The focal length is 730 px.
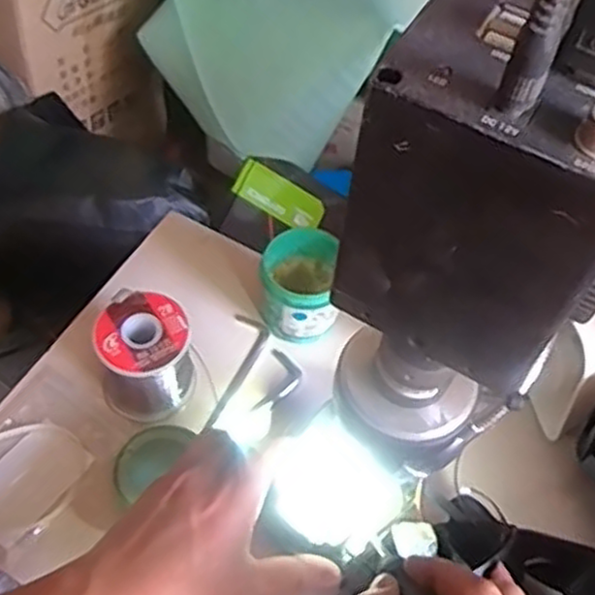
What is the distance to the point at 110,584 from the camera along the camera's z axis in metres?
0.369

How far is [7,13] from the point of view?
900 millimetres

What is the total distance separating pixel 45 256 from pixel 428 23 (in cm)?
72.1

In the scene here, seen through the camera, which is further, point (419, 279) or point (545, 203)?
point (419, 279)

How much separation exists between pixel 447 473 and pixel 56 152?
2.059ft

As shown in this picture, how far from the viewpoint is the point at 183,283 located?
0.582 meters

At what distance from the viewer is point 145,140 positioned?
1203 millimetres

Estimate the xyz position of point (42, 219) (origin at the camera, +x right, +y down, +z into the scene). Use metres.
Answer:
(-0.278, -0.085, 0.790)

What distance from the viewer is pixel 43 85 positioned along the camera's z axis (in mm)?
974

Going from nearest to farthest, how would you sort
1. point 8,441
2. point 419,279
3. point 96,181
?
point 419,279
point 8,441
point 96,181

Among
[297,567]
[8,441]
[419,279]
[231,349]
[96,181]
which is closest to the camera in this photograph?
[419,279]

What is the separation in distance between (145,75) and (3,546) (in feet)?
2.679

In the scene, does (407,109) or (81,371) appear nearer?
(407,109)

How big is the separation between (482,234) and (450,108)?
3.6 cm

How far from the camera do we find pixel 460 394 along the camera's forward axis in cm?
29.2

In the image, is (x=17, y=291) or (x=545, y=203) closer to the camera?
(x=545, y=203)

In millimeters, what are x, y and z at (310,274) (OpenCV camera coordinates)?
(10, -17, 552)

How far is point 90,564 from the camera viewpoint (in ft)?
1.251

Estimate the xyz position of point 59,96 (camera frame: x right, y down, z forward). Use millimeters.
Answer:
(-328, -277, 1005)

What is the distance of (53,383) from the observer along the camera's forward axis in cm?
52.2

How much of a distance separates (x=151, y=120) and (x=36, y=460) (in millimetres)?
800

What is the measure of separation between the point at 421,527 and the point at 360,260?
0.946ft

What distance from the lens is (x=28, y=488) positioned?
48.2cm
